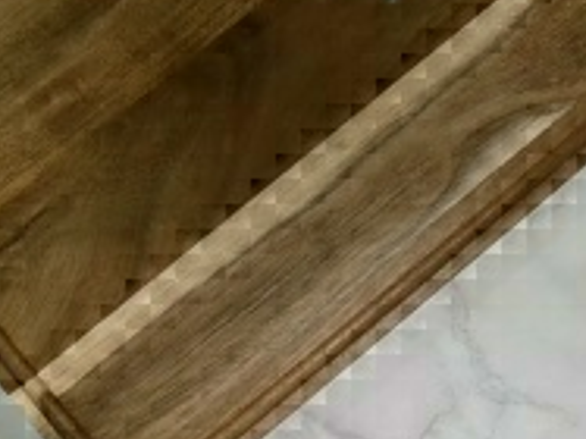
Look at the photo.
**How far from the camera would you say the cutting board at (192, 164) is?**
18.4 inches.

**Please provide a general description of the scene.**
The photo is a blurry close view of a brown wooden board with visible grain, a pale diagonal strip and a groove running along its edge. It lies on a pale, marble-patterned surface, which shows in the lower right. No other distinct objects are evident.

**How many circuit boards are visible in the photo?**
There are no circuit boards visible in the photo.

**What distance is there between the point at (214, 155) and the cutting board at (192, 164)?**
0.4 inches.

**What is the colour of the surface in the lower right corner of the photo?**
White to pale grey

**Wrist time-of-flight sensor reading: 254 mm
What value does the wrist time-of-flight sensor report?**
254 mm

